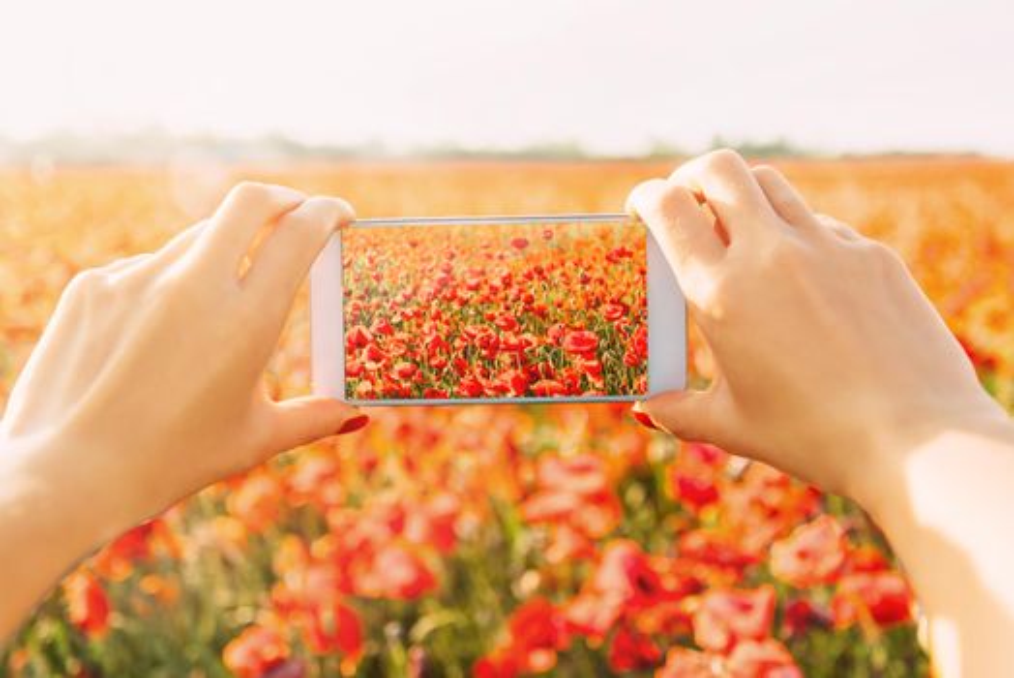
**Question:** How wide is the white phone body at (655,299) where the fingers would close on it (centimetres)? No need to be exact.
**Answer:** Maybe 7 centimetres.

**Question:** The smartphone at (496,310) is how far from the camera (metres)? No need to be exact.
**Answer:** The depth is 0.79 metres.

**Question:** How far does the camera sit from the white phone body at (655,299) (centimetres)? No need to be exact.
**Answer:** Maybe 79 centimetres.

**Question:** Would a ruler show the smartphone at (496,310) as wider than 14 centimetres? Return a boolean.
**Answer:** false

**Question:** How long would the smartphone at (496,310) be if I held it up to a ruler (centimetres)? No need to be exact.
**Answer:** That's around 14 centimetres.

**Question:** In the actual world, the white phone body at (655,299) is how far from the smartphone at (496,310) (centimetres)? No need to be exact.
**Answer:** About 6 centimetres, straight-line.

